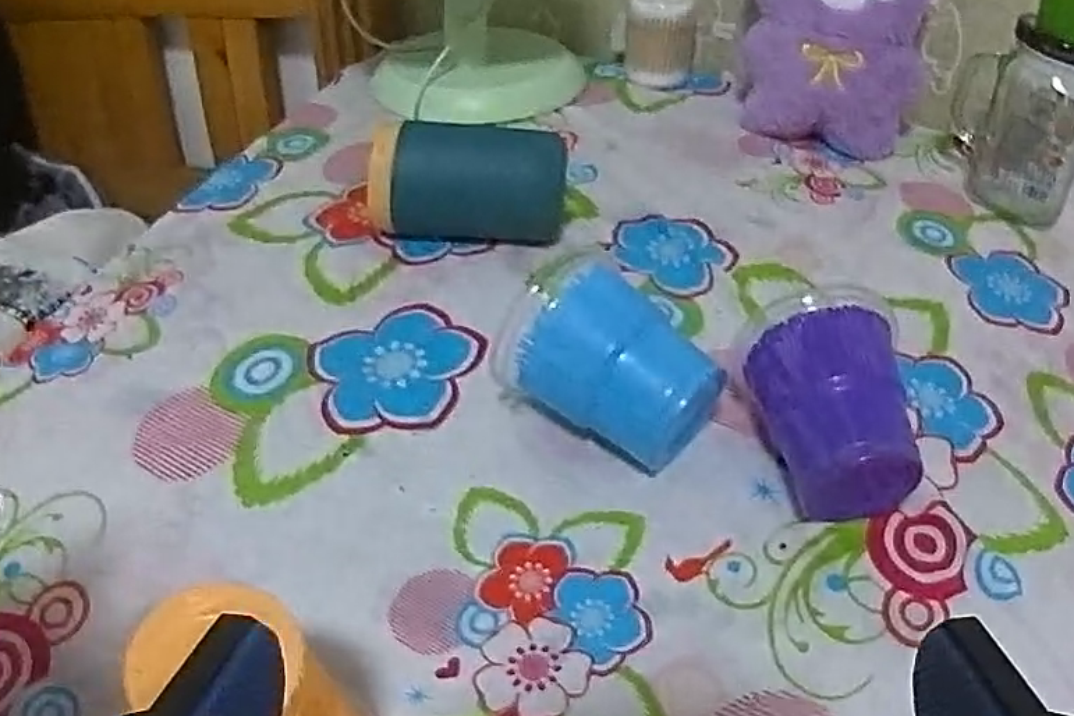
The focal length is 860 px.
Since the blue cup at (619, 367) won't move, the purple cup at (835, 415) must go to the left in the image to meet it.
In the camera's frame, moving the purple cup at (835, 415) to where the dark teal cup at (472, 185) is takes 16.3 centimetres to the left, 12.4 centimetres up and 13.6 centimetres forward.
